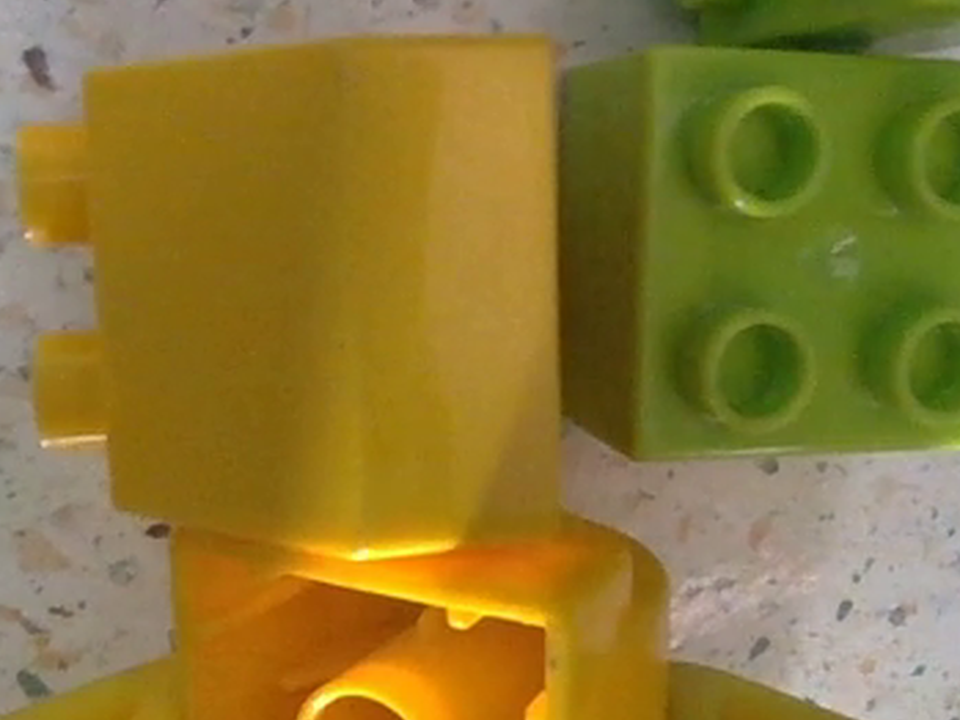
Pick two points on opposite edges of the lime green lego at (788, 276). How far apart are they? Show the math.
Physical span ≈ 3.0 cm
Opposite edges: (788, 53), (788, 452)
Apparent span = 452 - 53 = 399 px
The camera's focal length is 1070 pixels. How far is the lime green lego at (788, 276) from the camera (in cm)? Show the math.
Depth = focal length · physical span / apparent span = 1070 · 3.0 / 399 = 8.0 cm
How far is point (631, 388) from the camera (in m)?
0.082
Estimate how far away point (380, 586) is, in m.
0.069
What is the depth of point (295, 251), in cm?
6.5
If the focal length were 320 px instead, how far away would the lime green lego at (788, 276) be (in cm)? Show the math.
Depth = focal length · physical span / apparent span = 320 · 3.0 / 399 = 2.4 cm
